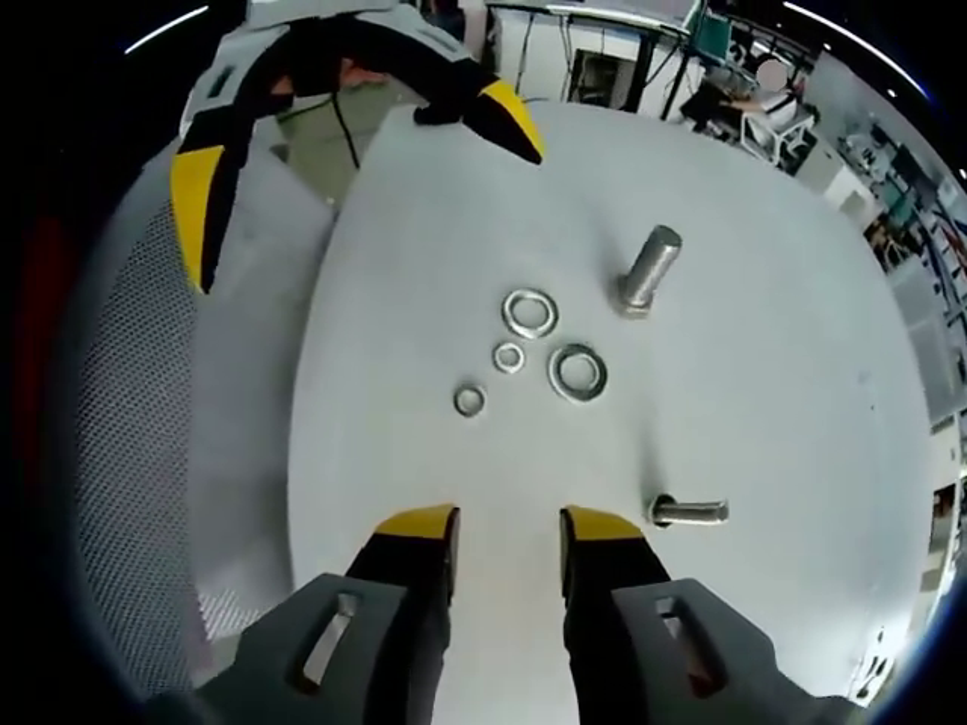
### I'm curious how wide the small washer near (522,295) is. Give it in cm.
Maybe 4 centimetres.

